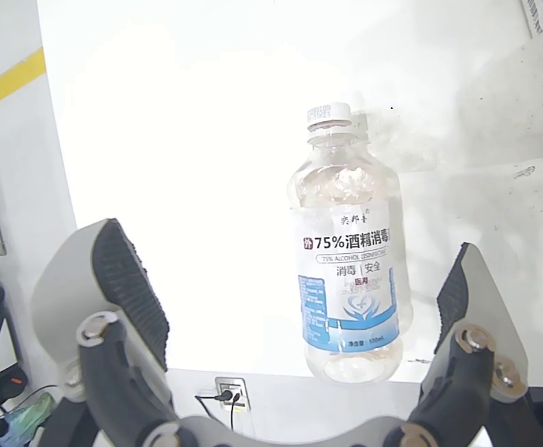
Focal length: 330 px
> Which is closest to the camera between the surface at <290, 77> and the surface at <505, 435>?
the surface at <505, 435>
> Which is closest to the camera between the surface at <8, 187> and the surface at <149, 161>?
the surface at <149, 161>
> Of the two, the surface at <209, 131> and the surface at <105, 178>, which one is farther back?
the surface at <105, 178>
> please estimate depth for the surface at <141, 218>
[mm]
about 335 mm
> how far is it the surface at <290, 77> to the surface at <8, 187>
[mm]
about 1640 mm
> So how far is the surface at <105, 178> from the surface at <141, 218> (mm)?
about 61 mm
